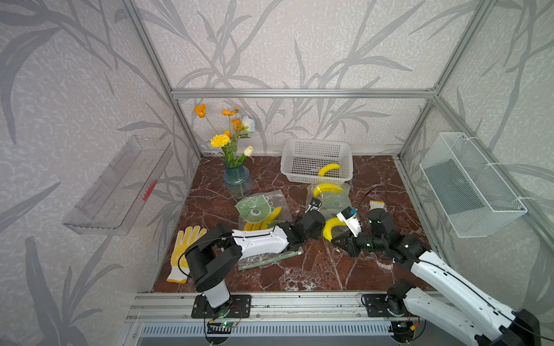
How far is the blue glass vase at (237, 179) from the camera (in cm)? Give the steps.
Opposite edges: (224, 179), (250, 179)
True span ≈ 12.1 cm
Span in the image = 250 − 224 = 26 px
Focal length ≈ 210 px
Depth = focal length × true span / span in the image = 210 × 12.1 / 26 = 97.7 cm
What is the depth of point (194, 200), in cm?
104.1
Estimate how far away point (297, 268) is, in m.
0.84
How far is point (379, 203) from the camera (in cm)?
102.3
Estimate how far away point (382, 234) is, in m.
0.60
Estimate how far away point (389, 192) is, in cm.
106.9
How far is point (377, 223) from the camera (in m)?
0.60
